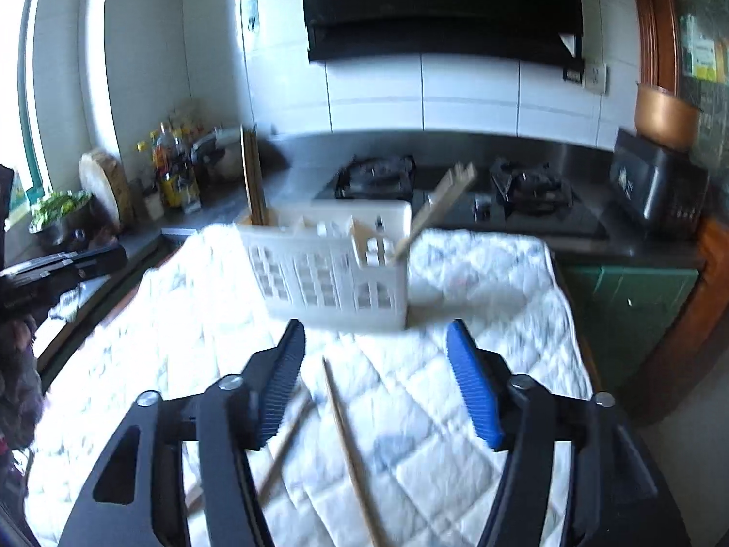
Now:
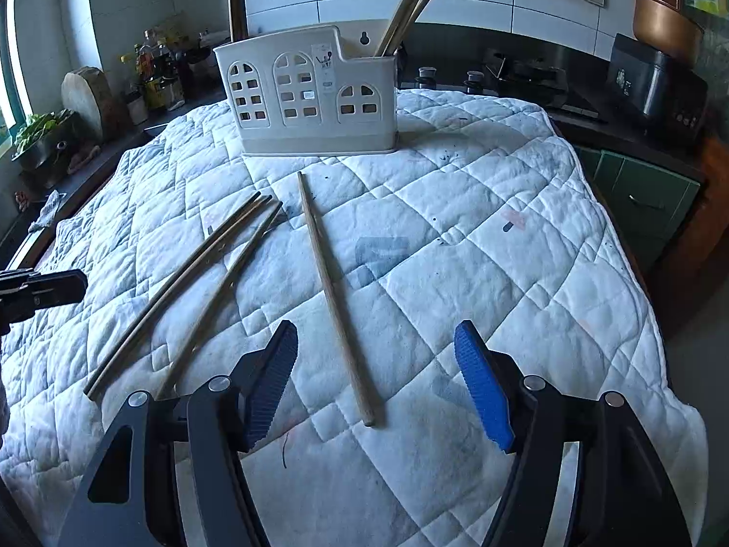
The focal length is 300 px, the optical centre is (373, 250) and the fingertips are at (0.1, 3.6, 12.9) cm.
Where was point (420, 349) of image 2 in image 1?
[419, 520]
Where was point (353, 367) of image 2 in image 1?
[373, 531]
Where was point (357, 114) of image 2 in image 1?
[373, 307]
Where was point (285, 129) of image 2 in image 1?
[307, 309]
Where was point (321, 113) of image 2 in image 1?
[340, 304]
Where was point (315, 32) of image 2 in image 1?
[333, 239]
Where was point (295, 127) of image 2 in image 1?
[316, 310]
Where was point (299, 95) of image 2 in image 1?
[319, 287]
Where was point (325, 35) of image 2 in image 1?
[343, 242]
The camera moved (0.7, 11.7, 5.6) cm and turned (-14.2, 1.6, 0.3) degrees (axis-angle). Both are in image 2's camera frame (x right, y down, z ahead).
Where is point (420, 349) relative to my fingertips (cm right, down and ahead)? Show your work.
Match in image 1: (419, 520)
Lens distortion: too large to triangulate
Depth by eye ≈ 16.1 cm
Right of the camera ≈ 2.7 cm
Down from the camera ≈ 5.6 cm
From the fingertips = (right, down, depth) − fingertips = (2.7, 5.6, 16.1) − (0.1, 3.6, 12.9) = (2.6, 2.0, 3.2) cm
Between the fingers? no
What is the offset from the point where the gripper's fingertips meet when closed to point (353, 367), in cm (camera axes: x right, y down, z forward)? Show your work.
Match in image 1: (373, 531)
Lens distortion: too large to triangulate
Depth by eye ≈ 15.4 cm
Right of the camera ≈ -1.1 cm
Down from the camera ≈ 6.4 cm
From the fingertips = (right, down, depth) − fingertips = (-1.1, 6.4, 15.4) − (0.1, 3.6, 12.9) = (-1.2, 2.8, 2.5) cm
Between the fingers? no
